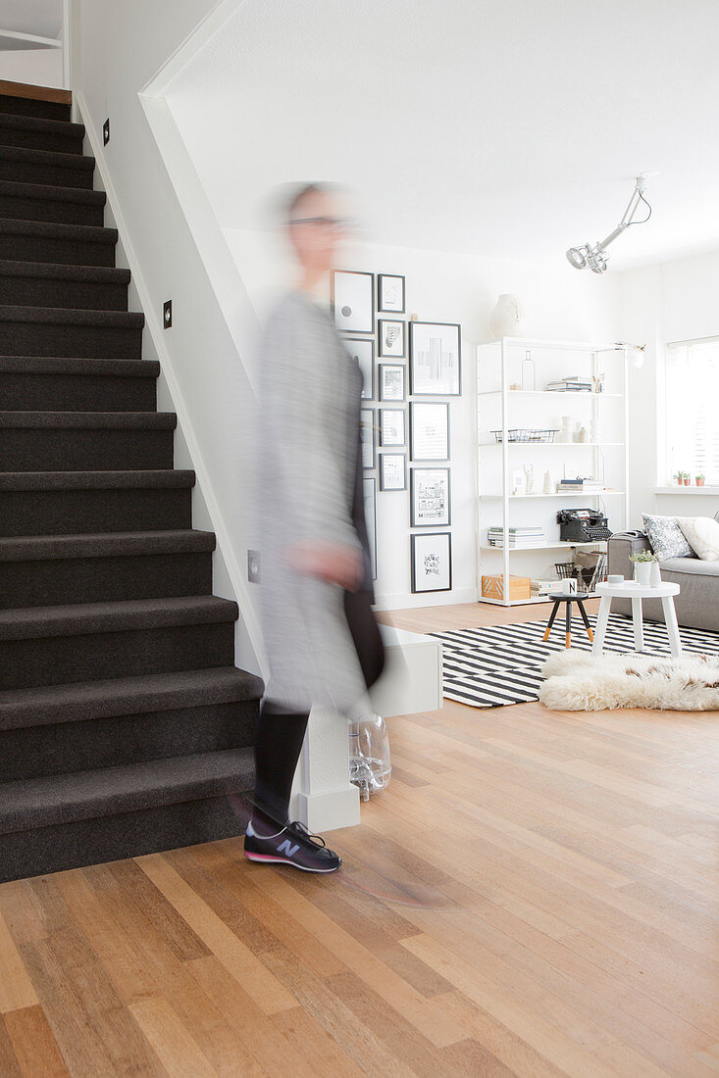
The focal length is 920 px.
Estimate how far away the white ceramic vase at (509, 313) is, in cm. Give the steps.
Edge pixels: (507, 294), (507, 337)
True size: about 35.0 cm
Apparent size = 337 - 294 = 43 px
Distance from the camera = focal length * true size / apparent size = 920 * 35.0 / 43 = 748.8 cm
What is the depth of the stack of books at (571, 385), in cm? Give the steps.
Edge pixels: (547, 384), (592, 384)
True size: about 38.3 cm
Apparent size = 592 - 547 = 45 px
Distance from the camera = focal length * true size / apparent size = 920 * 38.3 / 45 = 783.0 cm
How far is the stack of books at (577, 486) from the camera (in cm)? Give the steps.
Edge pixels: (556, 485), (603, 486)
True size: about 40.1 cm
Apparent size = sqrt((603 - 556)^2 + (486 - 485)^2) = 47 px
Distance from the camera = focal length * true size / apparent size = 920 * 40.1 / 47 = 784.9 cm
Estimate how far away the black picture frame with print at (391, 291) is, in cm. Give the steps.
Edge pixels: (391, 274), (391, 313)
True size: about 30.3 cm
Apparent size = 313 - 274 = 39 px
Distance from the camera = focal length * true size / apparent size = 920 * 30.3 / 39 = 714.8 cm
